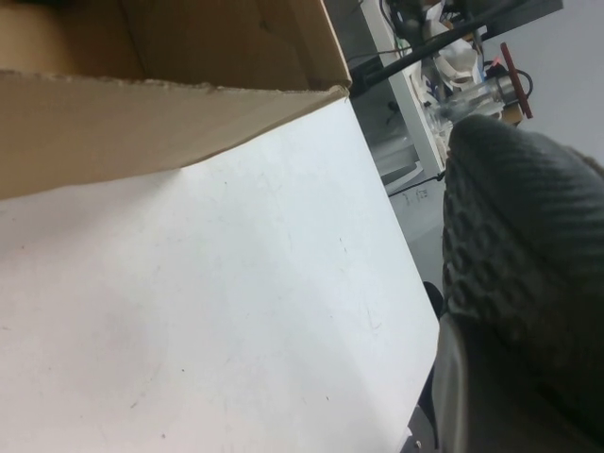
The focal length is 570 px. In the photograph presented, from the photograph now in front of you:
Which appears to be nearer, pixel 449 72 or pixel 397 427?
pixel 397 427

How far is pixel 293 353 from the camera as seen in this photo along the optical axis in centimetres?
41.5

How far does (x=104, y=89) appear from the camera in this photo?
0.482ft

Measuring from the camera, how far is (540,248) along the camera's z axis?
0.085 metres

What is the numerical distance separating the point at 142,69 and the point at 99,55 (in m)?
0.035

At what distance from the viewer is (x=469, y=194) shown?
104 mm

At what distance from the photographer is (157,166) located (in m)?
0.319

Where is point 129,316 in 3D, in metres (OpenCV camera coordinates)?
(-0.086, 0.039, 0.292)

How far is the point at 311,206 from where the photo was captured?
0.529m

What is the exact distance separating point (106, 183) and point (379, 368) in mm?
333

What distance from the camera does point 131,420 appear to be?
0.892 feet

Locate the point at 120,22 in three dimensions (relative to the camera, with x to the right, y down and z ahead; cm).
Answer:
(-11.1, -13.5, 35.8)

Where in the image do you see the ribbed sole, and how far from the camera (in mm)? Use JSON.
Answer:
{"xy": [528, 236], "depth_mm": 87}

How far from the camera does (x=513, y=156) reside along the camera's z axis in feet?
0.315

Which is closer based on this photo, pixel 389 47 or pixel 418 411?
pixel 418 411

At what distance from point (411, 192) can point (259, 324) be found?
78.54 inches

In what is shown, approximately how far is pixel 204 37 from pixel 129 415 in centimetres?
21.8

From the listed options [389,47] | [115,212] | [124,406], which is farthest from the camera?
[389,47]
